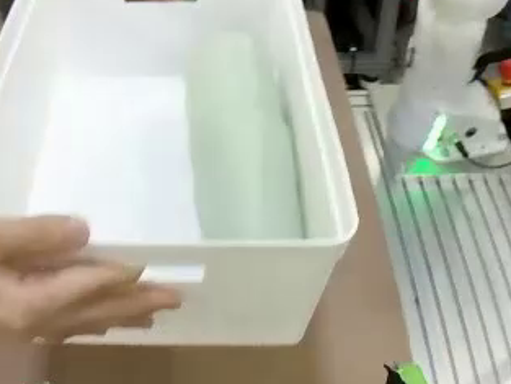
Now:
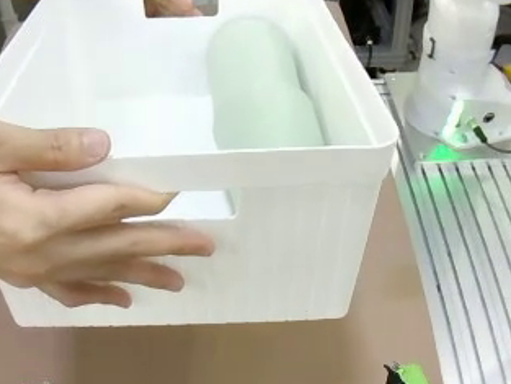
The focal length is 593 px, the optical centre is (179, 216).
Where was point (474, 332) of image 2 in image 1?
[451, 346]
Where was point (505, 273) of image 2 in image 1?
[483, 288]
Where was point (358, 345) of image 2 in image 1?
[337, 360]
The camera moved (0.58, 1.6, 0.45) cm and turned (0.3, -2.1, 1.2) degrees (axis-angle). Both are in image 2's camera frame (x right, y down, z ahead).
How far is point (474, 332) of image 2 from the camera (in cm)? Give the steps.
Match in image 1: (451, 346)
Lens distortion: too large to triangulate
Depth: about 70.6 cm
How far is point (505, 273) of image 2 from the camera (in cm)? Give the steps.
Match in image 1: (483, 288)
Lens distortion: too large to triangulate
Depth: about 75.5 cm
